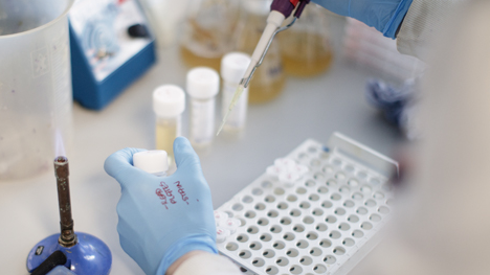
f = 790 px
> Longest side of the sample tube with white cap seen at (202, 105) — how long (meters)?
Approximately 0.082 meters
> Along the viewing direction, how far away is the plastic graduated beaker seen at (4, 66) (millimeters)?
Approximately 700 millimeters
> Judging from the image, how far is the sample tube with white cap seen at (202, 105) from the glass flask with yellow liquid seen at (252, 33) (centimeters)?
Approximately 14.3 centimeters
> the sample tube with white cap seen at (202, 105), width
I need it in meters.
Approximately 0.025 meters
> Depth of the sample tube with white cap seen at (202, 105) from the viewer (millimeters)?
Approximately 796 millimeters
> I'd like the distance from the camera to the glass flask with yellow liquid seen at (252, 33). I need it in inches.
Approximately 35.2 inches
